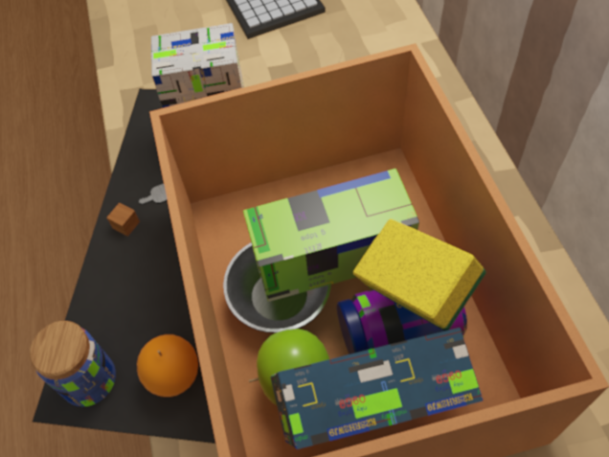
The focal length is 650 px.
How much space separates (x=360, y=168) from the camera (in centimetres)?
84.1

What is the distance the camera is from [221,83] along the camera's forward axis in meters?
0.753

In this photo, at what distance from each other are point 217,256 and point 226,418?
0.273m

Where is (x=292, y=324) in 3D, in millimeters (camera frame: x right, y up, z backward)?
(-13, -105, -716)

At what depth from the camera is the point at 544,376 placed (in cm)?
60.1

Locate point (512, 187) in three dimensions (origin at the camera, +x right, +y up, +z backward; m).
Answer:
(0.256, 0.051, -0.819)

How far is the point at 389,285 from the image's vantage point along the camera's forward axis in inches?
23.04

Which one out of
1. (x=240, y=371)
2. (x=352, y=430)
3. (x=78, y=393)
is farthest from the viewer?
(x=240, y=371)

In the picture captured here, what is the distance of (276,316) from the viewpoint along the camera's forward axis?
0.732m

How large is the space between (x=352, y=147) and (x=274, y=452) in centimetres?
38.1

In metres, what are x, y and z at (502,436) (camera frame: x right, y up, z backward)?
(0.166, -0.176, -0.563)

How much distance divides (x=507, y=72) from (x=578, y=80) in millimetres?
217

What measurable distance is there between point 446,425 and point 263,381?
0.201 metres

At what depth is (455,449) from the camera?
559 millimetres

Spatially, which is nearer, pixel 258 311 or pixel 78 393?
pixel 78 393

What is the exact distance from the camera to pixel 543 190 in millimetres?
1171

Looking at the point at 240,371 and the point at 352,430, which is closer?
the point at 352,430

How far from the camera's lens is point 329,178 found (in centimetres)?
83.5

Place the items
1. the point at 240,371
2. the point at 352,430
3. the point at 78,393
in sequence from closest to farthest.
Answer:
the point at 352,430, the point at 78,393, the point at 240,371

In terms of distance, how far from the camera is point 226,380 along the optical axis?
65.1 cm

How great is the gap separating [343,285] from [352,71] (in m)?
0.241

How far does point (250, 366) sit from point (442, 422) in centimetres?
26.3
